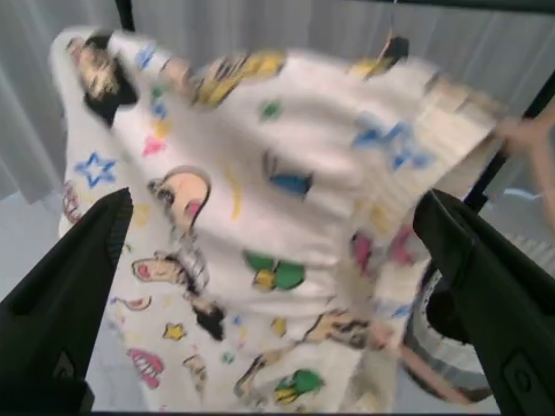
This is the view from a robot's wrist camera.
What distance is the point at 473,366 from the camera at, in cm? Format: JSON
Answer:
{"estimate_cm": 95}
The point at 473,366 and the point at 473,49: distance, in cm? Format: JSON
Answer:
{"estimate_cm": 100}
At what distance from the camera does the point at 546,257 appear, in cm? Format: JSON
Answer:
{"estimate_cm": 115}
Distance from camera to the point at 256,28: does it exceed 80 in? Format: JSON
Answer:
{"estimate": false}
